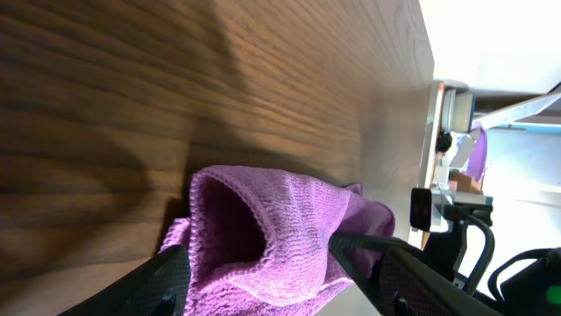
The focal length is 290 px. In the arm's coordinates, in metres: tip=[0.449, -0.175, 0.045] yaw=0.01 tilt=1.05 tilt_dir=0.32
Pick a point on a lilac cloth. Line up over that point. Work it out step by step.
Lilac cloth: pixel (269, 213)
Spot straight below the gripper: (178, 225)
Gap right in the image ≈ 0.029 m
Gap up in the image ≈ 0.002 m
Image right, in the arm's axes = (cos(yaw), sin(yaw)) = (cos(0.01), sin(0.01)) = (1.000, 0.010)
Image up, in the arm's axes = (-sin(yaw), cos(yaw)) = (-0.010, 1.000)
Move = gap right * image right + gap up * image up = 0.029 * (1.000, 0.010) + 0.002 * (-0.010, 1.000) = (0.029, 0.002) m
New position = tip + move = (0.449, -0.175) + (0.029, 0.002) = (0.478, -0.173) m
Length of the move = sqrt(0.029^2 + 0.002^2) = 0.029 m
Lined up before the move (within 0.02 m)? 0.029 >= 0.02, so no
